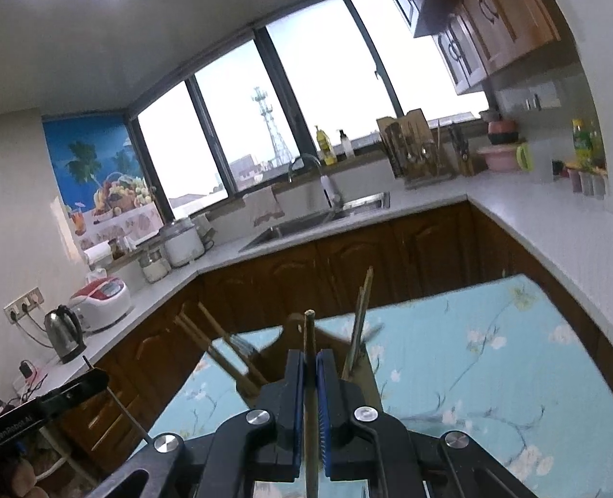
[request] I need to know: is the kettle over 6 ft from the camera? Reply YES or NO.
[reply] NO
